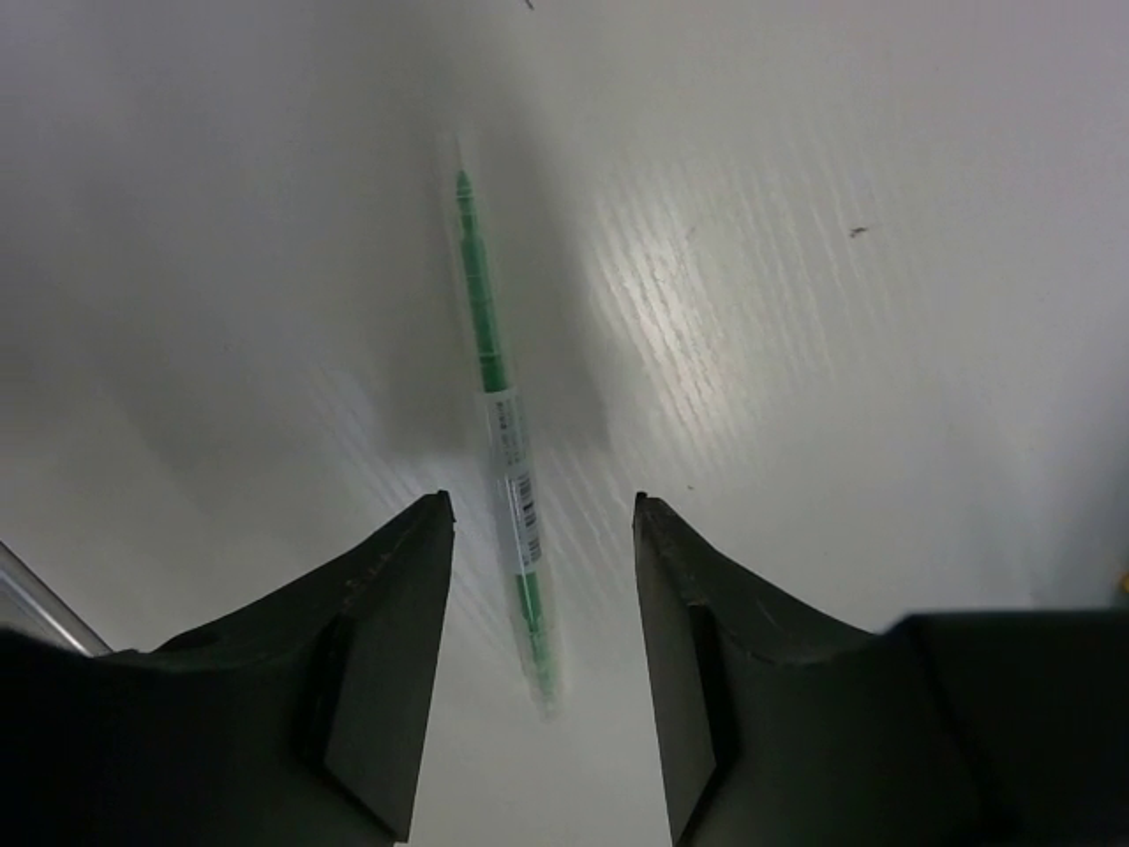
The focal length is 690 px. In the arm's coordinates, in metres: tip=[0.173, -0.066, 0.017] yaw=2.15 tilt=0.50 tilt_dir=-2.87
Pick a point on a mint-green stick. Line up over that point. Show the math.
Mint-green stick: at (512, 463)
Going straight down, the gripper lands at: (530, 472)
Offset right in the picture ≈ -0.004 m
Offset up in the picture ≈ 0.003 m
Picture right, in the arm's axes = (cos(yaw), sin(yaw)) = (cos(2.15), sin(2.15)) = (-0.547, 0.837)
Picture up, in the arm's axes = (-sin(yaw), cos(yaw)) = (-0.837, -0.547)
Move = offset right · picture right + offset up · picture up = -0.004 · (-0.547, 0.837) + 0.003 · (-0.837, -0.547) = (0.000, -0.005) m
Target = tip + move = (0.173, -0.066) + (0.000, -0.005) = (0.173, -0.071) m
Length of the move = √(0.000² + (-0.005)²) = 0.005 m
Already lined up (within 0.02 m)? 0.005 < 0.02, so yes
